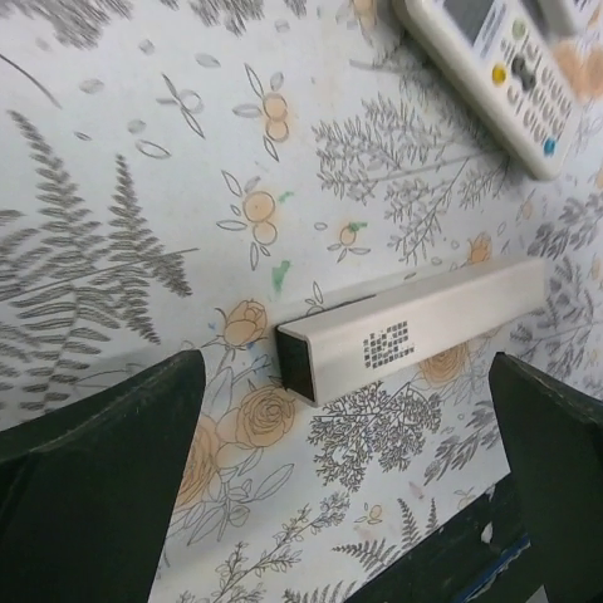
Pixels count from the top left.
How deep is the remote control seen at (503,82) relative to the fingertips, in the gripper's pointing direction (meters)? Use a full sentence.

Looking down the gripper's axis, the fingertips are behind the remote control seen at (503,82) by 0.136 m.

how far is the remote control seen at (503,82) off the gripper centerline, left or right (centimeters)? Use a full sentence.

To be in line with the remote control seen at (503,82), the fingertips should slide 6.8 cm to the right.

